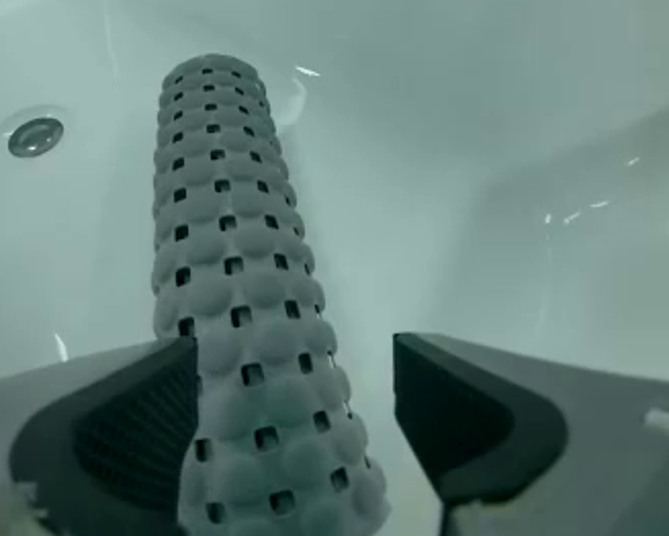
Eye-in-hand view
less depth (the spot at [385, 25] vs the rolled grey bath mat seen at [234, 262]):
rolled grey bath mat seen at [234, 262]
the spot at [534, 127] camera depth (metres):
0.32
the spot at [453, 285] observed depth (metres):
0.31
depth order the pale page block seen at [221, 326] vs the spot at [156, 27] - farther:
pale page block not visible
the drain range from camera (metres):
0.24
